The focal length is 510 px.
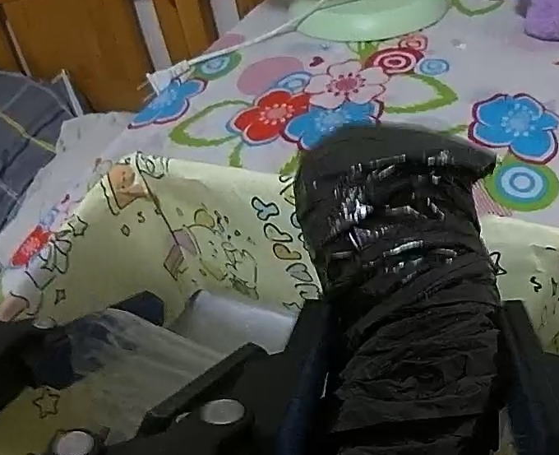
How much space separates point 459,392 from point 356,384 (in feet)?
0.07

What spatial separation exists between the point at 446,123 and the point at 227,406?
31.7 cm

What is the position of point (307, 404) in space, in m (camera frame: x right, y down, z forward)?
(0.004, 0.033, 0.092)

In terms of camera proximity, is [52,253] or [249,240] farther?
[249,240]

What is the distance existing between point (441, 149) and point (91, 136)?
24.54 inches

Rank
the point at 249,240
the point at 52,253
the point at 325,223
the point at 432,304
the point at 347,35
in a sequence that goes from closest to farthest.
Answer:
the point at 432,304, the point at 325,223, the point at 52,253, the point at 249,240, the point at 347,35

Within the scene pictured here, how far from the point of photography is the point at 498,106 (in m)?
0.36

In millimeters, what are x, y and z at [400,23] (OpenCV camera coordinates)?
(113, -201, 460)

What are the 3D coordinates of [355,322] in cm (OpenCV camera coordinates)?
(1.6, 2.1, 11.1)

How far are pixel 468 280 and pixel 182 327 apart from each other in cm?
19.3

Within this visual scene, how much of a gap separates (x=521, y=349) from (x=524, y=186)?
235 millimetres

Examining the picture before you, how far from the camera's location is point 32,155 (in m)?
0.83

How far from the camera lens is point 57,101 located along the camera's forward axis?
35.97 inches

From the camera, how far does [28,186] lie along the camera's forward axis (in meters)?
0.80

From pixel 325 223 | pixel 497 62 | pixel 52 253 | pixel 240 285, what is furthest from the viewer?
pixel 497 62

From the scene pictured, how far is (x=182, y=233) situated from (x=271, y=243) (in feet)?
0.18

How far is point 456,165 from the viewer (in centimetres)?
12.0

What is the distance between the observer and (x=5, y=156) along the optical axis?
814 millimetres

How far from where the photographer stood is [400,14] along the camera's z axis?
461 mm

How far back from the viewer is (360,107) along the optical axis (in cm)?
39.0

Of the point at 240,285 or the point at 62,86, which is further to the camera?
the point at 62,86

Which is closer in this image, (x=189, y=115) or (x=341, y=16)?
(x=189, y=115)

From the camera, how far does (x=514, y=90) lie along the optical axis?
14.49 inches
